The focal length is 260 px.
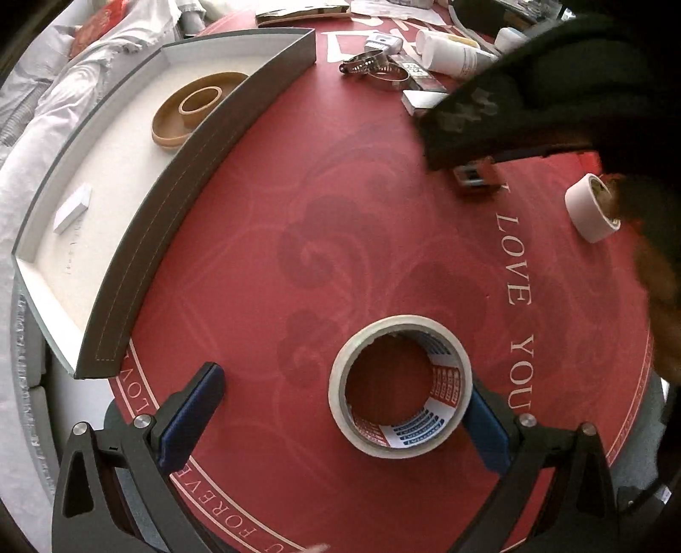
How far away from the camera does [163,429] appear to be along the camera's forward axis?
0.201ft

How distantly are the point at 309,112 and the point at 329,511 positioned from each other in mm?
231

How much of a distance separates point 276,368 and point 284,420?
0.079ft

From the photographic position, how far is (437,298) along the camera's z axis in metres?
0.117

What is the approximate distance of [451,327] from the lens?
114 millimetres

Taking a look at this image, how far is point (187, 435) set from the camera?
72 mm

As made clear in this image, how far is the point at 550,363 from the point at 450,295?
7.9 centimetres

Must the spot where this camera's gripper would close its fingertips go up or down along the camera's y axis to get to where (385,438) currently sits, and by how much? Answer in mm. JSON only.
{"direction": "down", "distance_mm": 21}

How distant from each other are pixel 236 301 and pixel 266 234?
3.6 centimetres

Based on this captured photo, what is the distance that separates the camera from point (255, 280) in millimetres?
119

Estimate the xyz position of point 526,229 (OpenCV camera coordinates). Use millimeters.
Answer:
(118, -37, 126)

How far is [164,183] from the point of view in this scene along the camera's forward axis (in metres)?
0.100

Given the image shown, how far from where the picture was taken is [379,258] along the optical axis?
0.397ft

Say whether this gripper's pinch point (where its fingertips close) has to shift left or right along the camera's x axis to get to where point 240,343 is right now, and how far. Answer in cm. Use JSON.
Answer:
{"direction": "left", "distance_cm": 4.2}

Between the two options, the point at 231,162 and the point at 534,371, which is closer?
the point at 534,371

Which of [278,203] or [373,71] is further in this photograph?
[373,71]

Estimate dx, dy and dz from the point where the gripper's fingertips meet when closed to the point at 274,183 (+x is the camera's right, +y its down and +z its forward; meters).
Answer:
(-0.032, -0.093, 0.000)

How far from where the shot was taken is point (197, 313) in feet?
0.378

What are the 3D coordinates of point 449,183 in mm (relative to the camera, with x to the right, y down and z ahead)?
(66, -62, 131)

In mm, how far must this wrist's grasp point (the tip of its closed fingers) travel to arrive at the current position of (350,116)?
150

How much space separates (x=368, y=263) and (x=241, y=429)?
0.321 ft

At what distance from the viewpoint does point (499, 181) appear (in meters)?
0.126

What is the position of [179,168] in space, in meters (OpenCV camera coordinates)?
(-0.077, -0.061, 0.104)

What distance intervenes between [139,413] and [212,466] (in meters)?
0.050

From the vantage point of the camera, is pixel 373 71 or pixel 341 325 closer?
pixel 341 325
